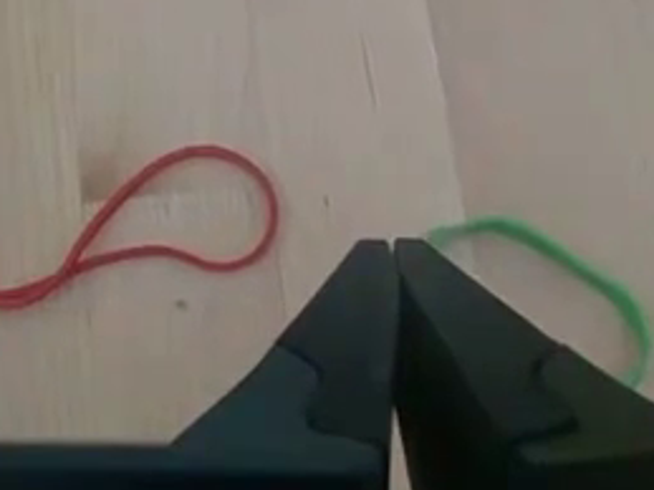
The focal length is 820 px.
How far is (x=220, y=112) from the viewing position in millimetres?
207

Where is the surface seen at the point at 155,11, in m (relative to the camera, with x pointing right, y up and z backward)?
(-0.046, 0.062, -0.211)

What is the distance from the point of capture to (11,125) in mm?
206

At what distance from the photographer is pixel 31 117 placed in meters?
0.206

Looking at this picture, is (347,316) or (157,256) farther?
(157,256)

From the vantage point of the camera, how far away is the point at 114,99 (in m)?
0.207

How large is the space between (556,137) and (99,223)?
11.6 cm

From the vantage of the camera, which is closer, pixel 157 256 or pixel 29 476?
pixel 29 476

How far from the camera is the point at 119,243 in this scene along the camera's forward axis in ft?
0.660

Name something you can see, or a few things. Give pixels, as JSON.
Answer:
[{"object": "green band", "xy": [546, 279]}]

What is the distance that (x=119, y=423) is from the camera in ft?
0.640

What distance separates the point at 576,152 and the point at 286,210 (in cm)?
7.4

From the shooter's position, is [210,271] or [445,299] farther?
[210,271]

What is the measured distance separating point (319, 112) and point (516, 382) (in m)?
0.145

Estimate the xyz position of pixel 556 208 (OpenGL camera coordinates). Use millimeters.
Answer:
(56, 9, -204)

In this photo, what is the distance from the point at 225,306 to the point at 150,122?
0.166 ft

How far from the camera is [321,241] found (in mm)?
202

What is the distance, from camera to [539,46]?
0.210 metres
